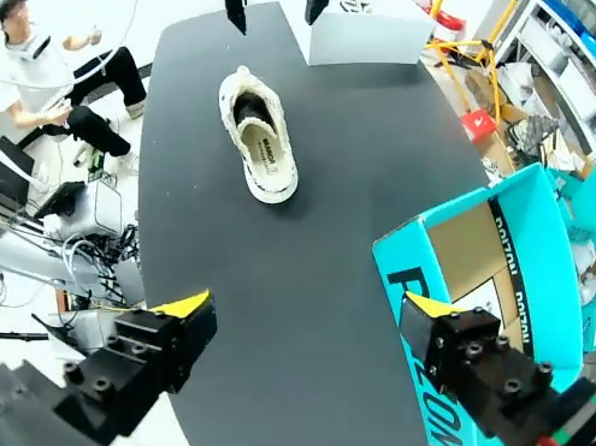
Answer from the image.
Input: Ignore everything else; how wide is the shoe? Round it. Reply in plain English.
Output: The breadth of the shoe is about 8 cm.
